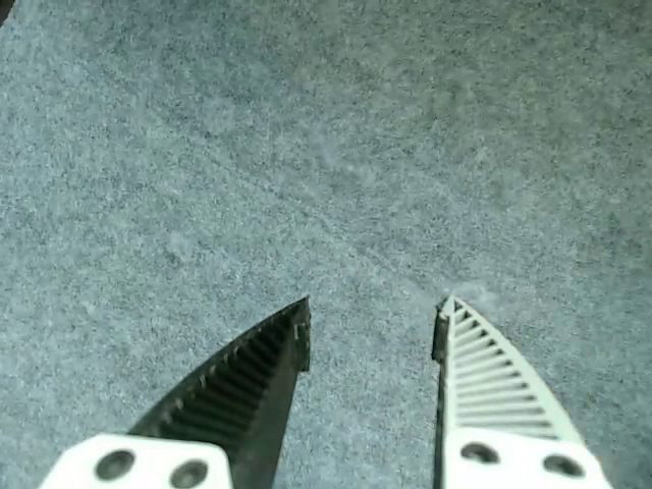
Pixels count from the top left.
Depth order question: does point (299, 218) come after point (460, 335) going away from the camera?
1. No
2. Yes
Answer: 2.
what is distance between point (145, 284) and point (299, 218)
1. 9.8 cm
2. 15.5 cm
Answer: 1.
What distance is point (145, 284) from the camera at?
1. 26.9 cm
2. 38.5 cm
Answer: 1.
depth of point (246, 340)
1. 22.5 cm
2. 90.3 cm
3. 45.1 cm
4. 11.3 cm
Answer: 4.
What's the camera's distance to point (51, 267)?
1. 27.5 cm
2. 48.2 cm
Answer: 1.
